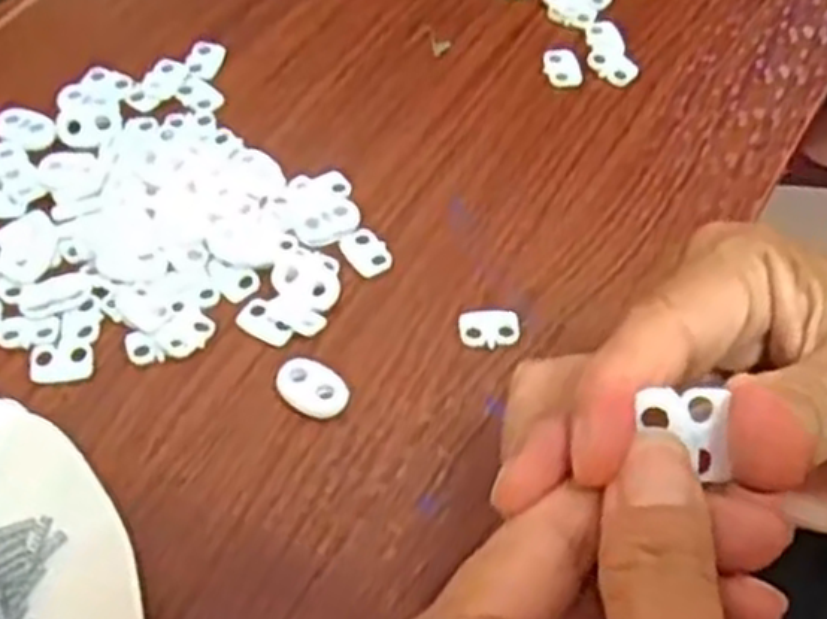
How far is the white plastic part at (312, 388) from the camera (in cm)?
32.8
